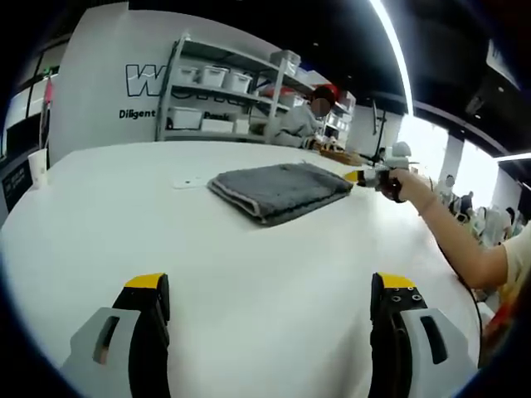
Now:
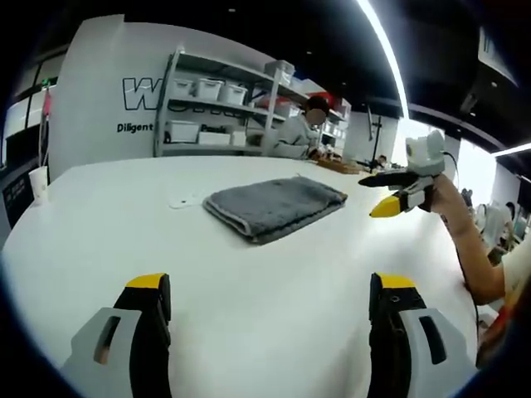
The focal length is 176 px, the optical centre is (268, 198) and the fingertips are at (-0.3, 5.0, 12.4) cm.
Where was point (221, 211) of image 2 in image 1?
[228, 192]
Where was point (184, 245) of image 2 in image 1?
[188, 226]
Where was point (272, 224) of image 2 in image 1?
[281, 206]
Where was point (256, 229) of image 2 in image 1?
[265, 210]
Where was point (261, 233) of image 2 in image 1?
[270, 215]
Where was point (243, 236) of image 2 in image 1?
[251, 217]
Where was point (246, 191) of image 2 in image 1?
[253, 174]
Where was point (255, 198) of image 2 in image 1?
[262, 180]
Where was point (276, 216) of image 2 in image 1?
[285, 198]
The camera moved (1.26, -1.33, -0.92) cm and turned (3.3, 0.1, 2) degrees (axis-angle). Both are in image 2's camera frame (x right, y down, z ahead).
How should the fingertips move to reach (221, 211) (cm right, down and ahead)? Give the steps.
In image 1: (228, 192)
Lens distortion: small
With the camera's turn undone = (228, 192) rotated by (-3.3, -0.1, -2) degrees = (228, 204)
Shift in x = 228 - 221 = 7 px, too small to triangulate
Depth ≈ 27.7 cm
Right of the camera = (x - centre x) · depth / focal length = (221 - 268) · 27.7 / 176 = -7.4 cm
Down from the camera = (y - centre y) · depth / focal length = (211 - 198) · 27.7 / 176 = 2.0 cm
From the fingertips = (right, down, depth) - fingertips = (-7.4, 2.0, 27.7) - (-0.3, 5.0, 12.4) = (-7.1, -3.0, 15.3) cm
Would the fingertips close on that exact spot? no
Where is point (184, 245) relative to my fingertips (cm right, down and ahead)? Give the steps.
In image 1: (188, 226)
Lens distortion: too large to triangulate
Depth ≈ 20.7 cm
Right of the camera ≈ -11.0 cm
Down from the camera ≈ 6.2 cm
From the fingertips = (right, down, depth) - fingertips = (-11.0, 6.2, 20.7) - (-0.3, 5.0, 12.4) = (-10.7, 1.2, 8.3) cm
Would the fingertips close on that exact spot? no
